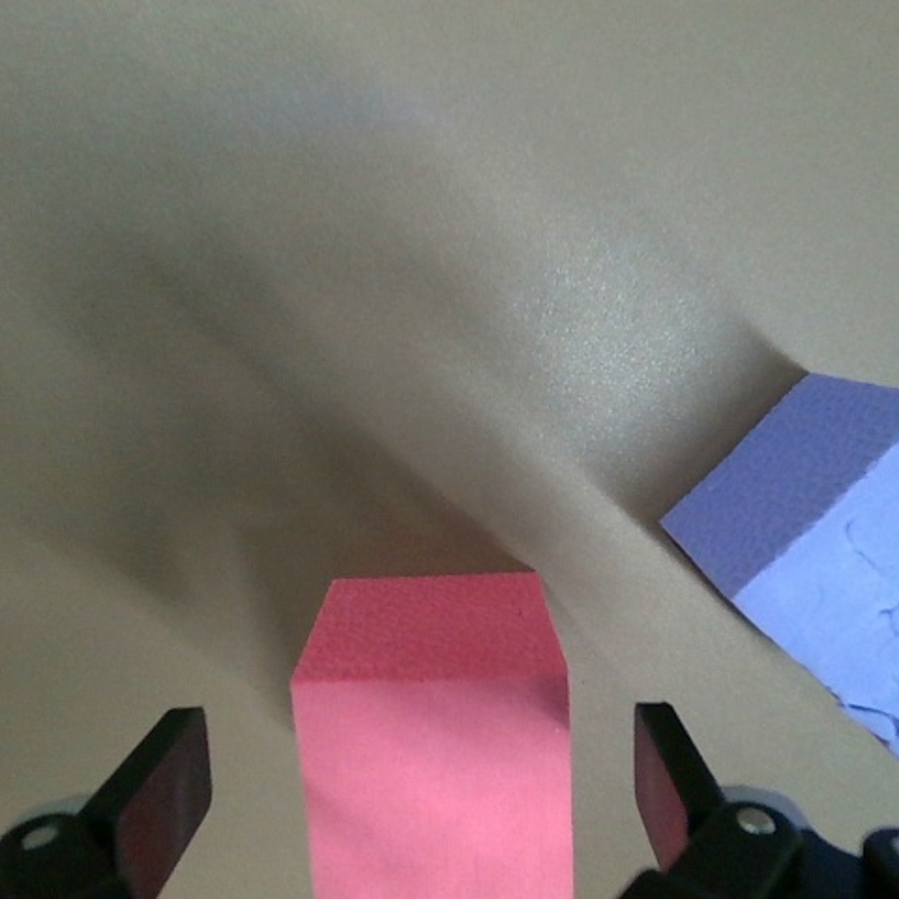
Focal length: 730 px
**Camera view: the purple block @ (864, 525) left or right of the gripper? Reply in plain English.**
To center on the purple block @ (864, 525), the arm must translate right.

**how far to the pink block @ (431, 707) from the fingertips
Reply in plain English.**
The pink block @ (431, 707) lies roughly 0.4 in from the fingertips.

